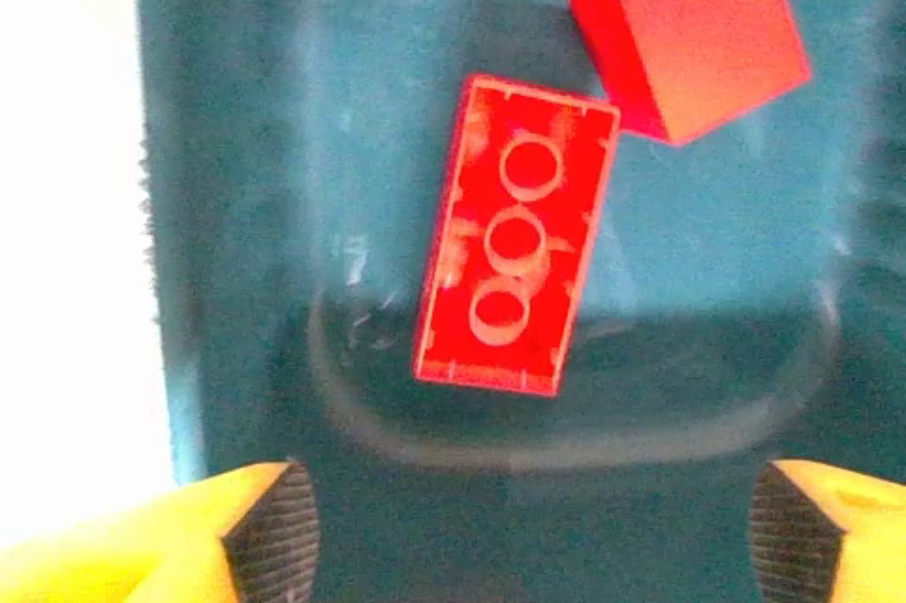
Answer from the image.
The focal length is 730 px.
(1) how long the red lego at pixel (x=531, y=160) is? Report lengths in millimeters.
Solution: 65 millimeters
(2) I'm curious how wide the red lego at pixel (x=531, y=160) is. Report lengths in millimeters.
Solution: 33 millimeters
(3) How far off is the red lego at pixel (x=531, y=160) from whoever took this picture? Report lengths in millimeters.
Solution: 153 millimeters
